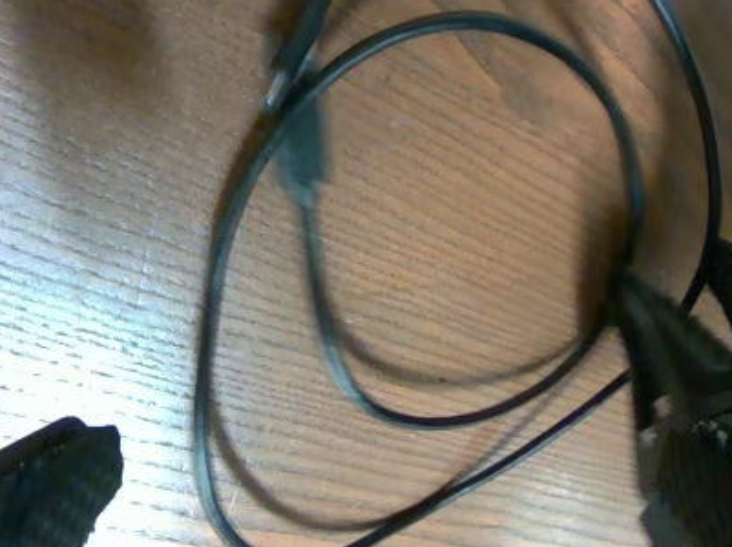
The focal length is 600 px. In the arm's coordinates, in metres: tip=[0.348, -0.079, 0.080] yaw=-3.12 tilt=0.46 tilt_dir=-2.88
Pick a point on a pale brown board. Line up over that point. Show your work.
Pale brown board: pixel (37, 79)
Going straight down, the gripper lands at: (255, 263)
Error right in the picture ≈ -0.047 m
Error up in the picture ≈ 0.053 m
Picture right, in the arm's axes = (cos(yaw), sin(yaw)) = (cos(-3.12), sin(-3.12)) = (-1.000, -0.022)
Picture up, in the arm's axes = (-sin(yaw), cos(yaw)) = (0.022, -1.000)
Move = error right · picture right + error up · picture up = -0.047 · (-1.000, -0.022) + 0.053 · (0.022, -1.000) = (0.048, -0.052) m
New position = tip + move = (0.348, -0.079) + (0.048, -0.052) = (0.396, -0.131) m
Length of the move = √(0.048² + (-0.052)²) = 0.071 m
Already lined up (within 0.02 m)? 0.071 ≥ 0.02, so no
